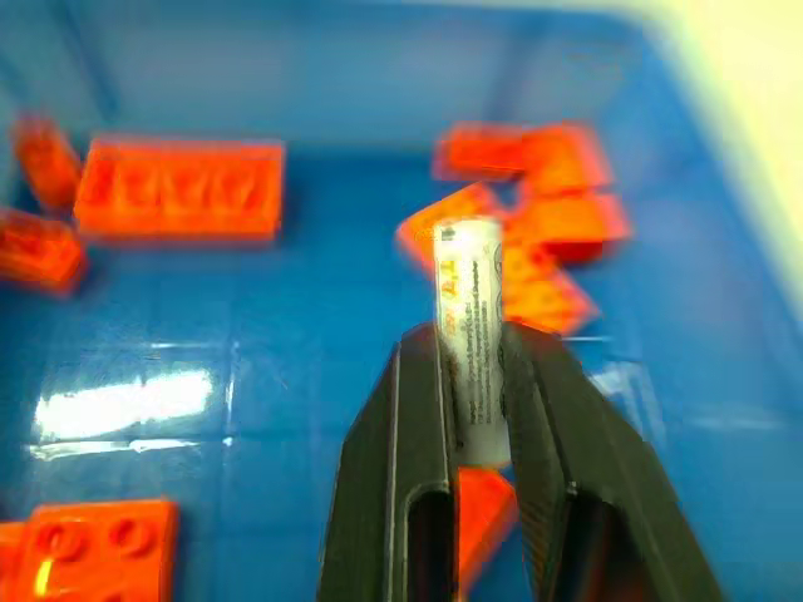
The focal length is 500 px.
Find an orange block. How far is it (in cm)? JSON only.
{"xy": [146, 188], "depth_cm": 16.5}
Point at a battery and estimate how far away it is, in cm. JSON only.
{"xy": [467, 243], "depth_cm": 9.3}
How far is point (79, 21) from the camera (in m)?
0.152
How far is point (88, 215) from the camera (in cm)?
16.0
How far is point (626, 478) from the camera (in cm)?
6.0
